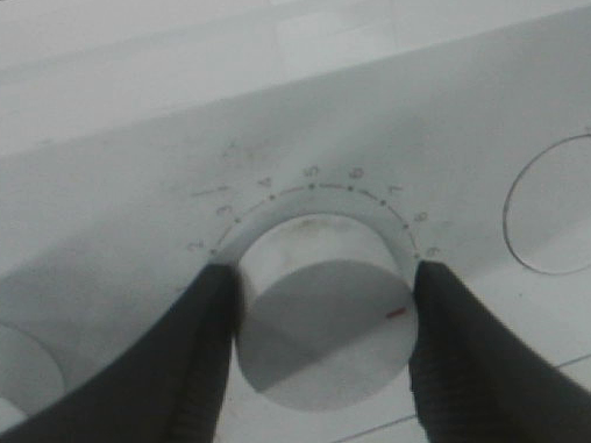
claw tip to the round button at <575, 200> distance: 0.067m
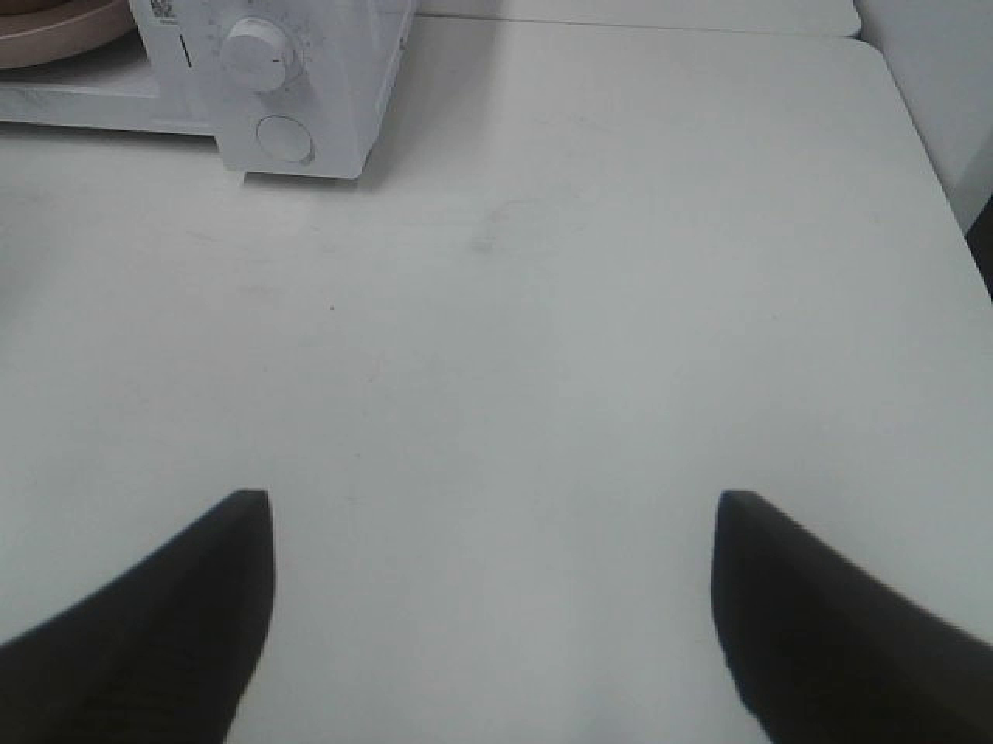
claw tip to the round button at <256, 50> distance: 0.388m
